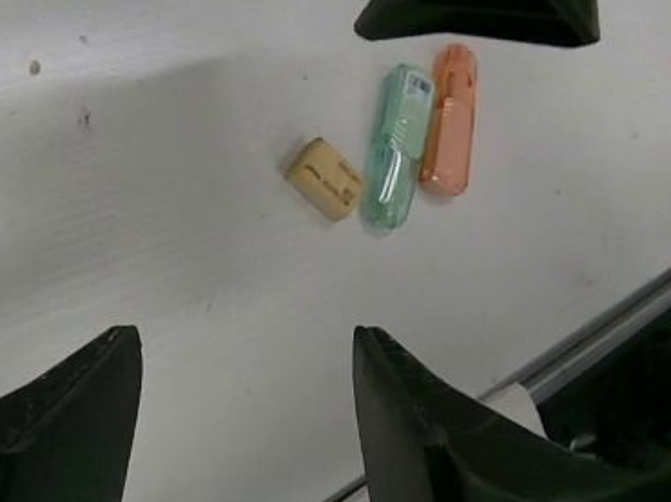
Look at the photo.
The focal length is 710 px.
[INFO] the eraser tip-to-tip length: 36 millimeters
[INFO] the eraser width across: 25 millimeters
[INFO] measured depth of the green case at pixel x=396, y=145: 337 millimeters
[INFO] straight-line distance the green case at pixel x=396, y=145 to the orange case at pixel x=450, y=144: 34 millimeters
